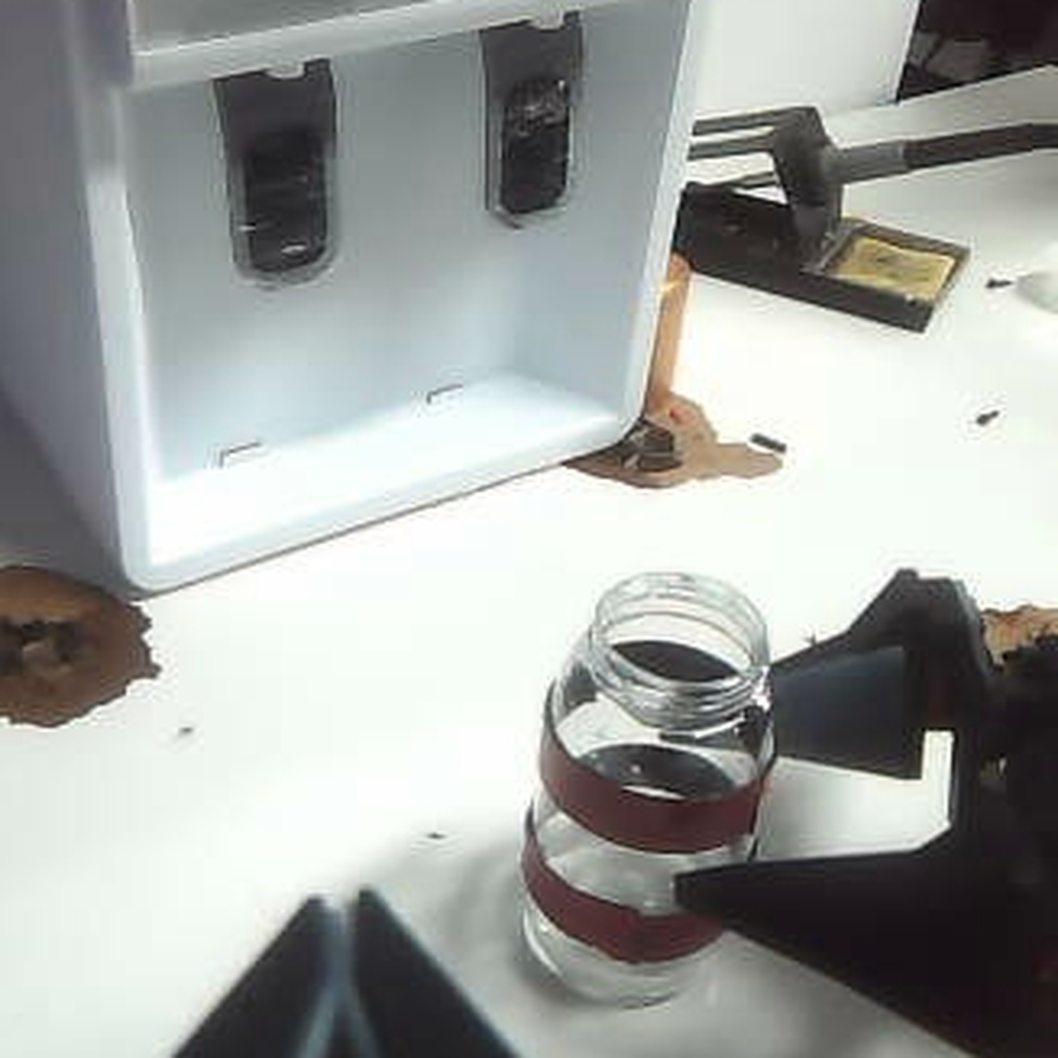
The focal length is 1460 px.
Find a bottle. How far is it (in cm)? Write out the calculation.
Location: (655, 749)
Opposite edges: (542, 770), (756, 806)
Size in the image = √((756 - 542)² + (806 - 770)²) = 217 px
True size ≈ 5.7 cm
Depth = focal length · true size / size in the image = 1460 · 5.7 / 217 = 38.4 cm
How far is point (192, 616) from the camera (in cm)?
58.6
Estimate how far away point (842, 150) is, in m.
0.76
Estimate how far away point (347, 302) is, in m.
0.61
